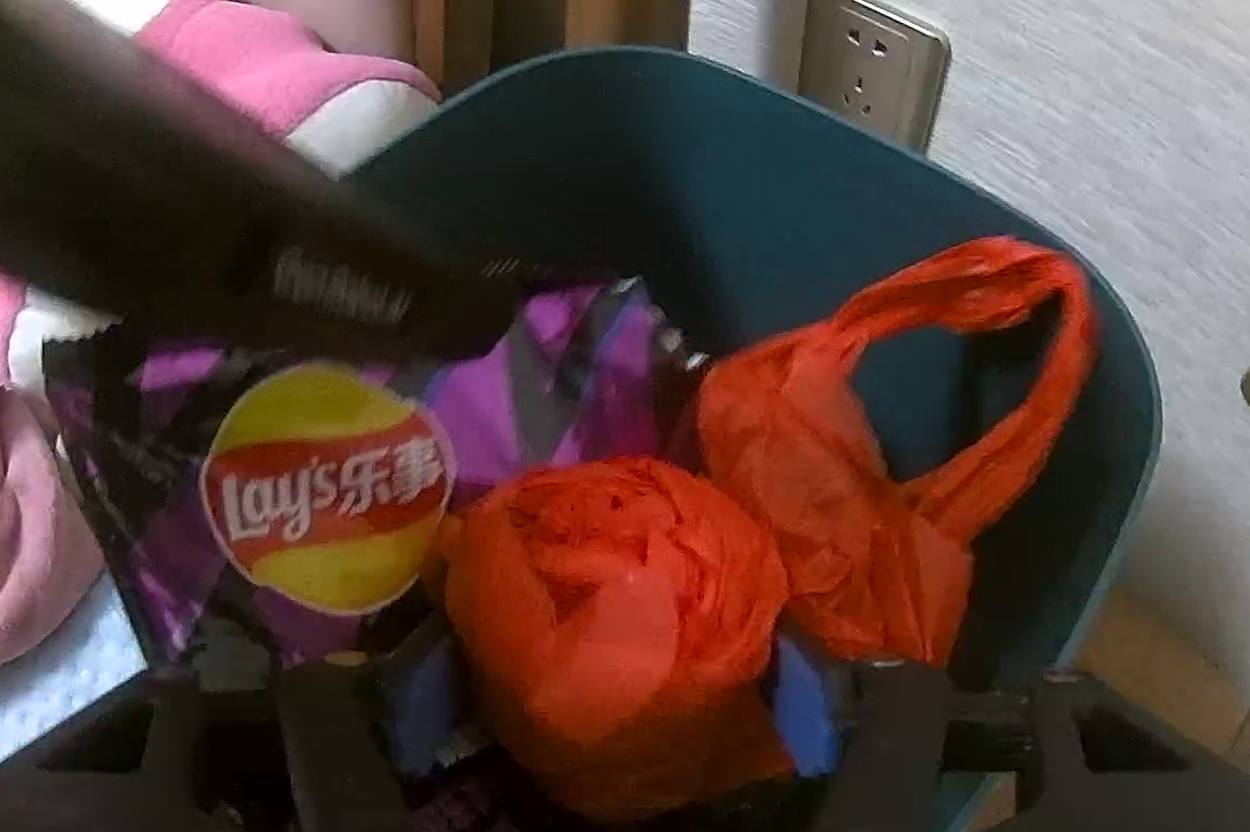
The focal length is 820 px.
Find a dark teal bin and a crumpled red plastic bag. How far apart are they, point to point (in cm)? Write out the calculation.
Dark teal bin: at (636, 131), depth ≈ 26.5 cm
Crumpled red plastic bag: at (626, 621), depth ≈ 11.8 cm
Offset in the image plane ≈ 13.4 cm
Depth offset = 26.5 − 11.8 = 14.7 cm
Straight-line distance = √(offset in the image plane² + depth offset²) = √(13.4² + 14.7²) = 19.9 cm
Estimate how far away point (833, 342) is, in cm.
19.6
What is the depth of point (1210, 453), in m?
0.342
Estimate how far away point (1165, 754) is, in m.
0.067
